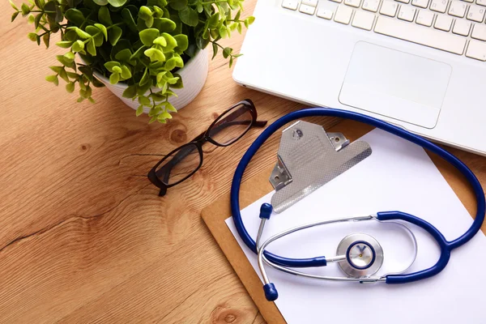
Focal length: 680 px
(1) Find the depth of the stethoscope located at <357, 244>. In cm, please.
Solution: 68.7 cm
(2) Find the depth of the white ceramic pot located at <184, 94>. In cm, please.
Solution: 68.8 cm
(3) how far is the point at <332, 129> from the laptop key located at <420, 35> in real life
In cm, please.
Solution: 13.1 cm
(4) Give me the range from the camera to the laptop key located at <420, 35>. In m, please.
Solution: 0.697 m
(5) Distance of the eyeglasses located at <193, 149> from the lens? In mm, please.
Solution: 714 mm
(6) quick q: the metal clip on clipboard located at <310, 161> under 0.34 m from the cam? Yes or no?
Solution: no
